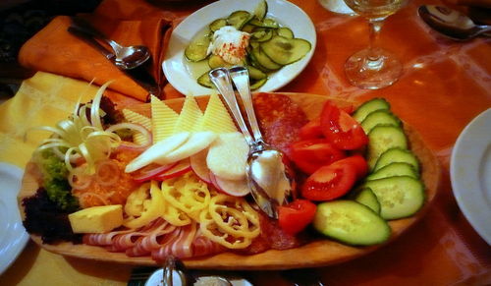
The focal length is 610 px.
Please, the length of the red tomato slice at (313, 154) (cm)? 6.1
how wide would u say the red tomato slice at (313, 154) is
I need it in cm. 3.7
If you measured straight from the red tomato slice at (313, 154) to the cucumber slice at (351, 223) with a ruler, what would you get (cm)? 9.9
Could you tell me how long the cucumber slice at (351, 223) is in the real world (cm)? 7.9
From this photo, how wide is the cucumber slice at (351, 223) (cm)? 4.3
